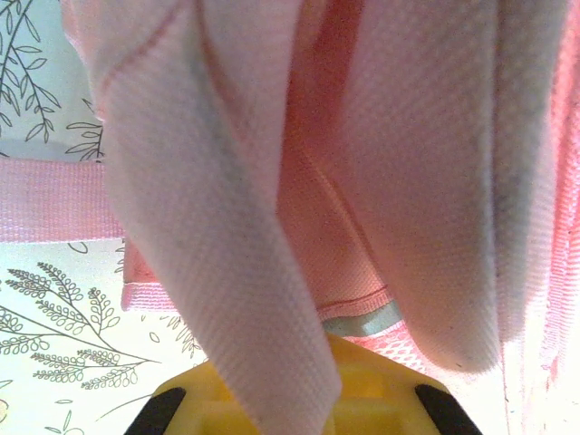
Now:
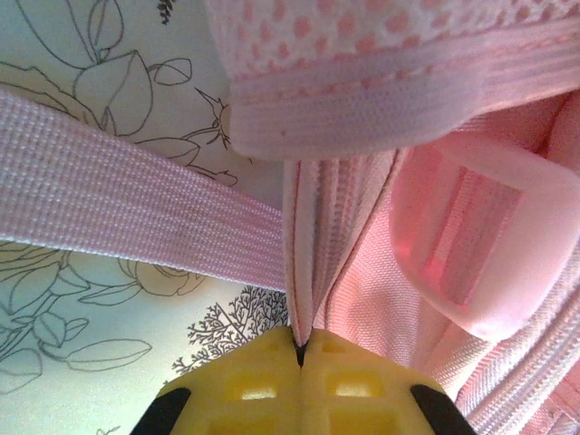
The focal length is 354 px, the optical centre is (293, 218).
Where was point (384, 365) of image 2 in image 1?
on the gripper
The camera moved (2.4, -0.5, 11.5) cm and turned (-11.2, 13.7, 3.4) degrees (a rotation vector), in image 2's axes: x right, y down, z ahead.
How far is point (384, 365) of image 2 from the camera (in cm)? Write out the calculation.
Same point in image 1: it moves with the camera, so can't triangulate
Depth by eye ~ 7.1 cm
